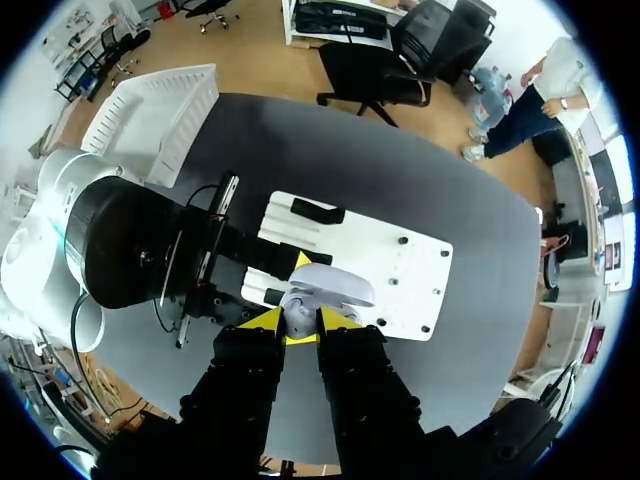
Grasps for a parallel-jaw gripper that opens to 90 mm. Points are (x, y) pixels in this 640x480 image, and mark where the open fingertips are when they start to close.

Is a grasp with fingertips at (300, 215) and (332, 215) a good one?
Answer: No

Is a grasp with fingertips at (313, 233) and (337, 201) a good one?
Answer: Yes

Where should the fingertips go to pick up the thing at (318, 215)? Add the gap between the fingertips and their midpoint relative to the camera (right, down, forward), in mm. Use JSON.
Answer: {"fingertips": [[312, 230], [320, 200]], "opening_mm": 42, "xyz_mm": [11, -24, 284]}

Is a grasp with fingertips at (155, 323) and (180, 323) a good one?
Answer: No

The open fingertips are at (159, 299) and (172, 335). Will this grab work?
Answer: Yes

